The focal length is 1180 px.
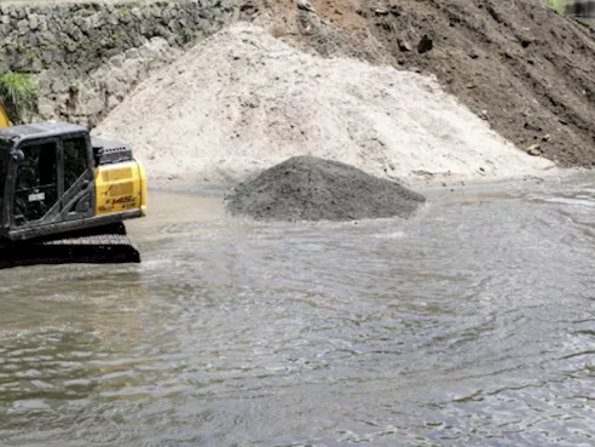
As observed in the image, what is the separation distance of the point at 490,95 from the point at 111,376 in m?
16.7

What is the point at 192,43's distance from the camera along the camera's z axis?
99.6 ft

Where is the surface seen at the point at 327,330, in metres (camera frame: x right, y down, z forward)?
(0.37, 1.40, 16.14)

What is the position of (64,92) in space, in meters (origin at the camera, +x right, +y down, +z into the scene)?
(-5.52, -3.09, 27.61)

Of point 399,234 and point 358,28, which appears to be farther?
point 358,28

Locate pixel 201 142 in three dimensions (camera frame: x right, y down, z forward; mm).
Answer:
(-2109, -1778, 25949)

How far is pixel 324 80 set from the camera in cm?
2740

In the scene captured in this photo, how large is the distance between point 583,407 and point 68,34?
57.9ft

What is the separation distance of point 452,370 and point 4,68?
50.0 ft

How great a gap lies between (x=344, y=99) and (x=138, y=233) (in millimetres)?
7813

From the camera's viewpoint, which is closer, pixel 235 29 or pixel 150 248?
pixel 150 248

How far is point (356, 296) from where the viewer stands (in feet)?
57.7

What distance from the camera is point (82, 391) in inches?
535

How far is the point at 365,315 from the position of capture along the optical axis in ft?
55.1

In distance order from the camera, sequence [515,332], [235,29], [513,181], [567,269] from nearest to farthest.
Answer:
[515,332] → [567,269] → [513,181] → [235,29]

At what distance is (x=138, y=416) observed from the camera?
42.6 ft

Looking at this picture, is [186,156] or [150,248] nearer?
[150,248]

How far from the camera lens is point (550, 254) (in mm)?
20126

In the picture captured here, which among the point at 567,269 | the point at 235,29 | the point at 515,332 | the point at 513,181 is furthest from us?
the point at 235,29

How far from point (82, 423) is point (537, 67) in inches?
802

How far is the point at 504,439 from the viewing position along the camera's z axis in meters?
13.0

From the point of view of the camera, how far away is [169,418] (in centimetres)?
1299

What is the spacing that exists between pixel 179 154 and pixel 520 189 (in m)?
7.11
